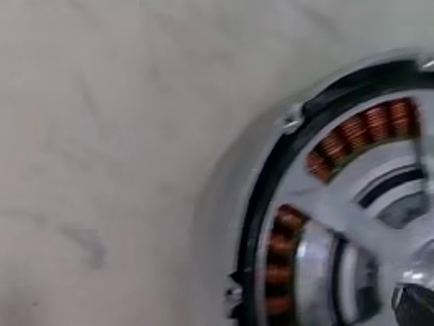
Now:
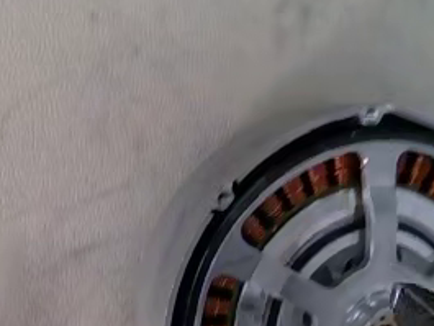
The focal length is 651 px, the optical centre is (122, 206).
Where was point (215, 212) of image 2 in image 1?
moved
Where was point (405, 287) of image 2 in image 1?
on the gripper
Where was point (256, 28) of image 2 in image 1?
out of view
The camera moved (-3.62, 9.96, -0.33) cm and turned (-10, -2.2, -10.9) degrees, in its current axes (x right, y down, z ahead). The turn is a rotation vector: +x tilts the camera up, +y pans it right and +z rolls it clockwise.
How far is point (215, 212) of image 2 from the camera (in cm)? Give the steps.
Match in image 1: it moved, so can't triangulate
Depth by eye ≈ 13.5 cm
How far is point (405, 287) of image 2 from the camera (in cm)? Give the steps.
Match in image 1: it moves with the camera, so can't triangulate
Depth by eye ≈ 10.2 cm
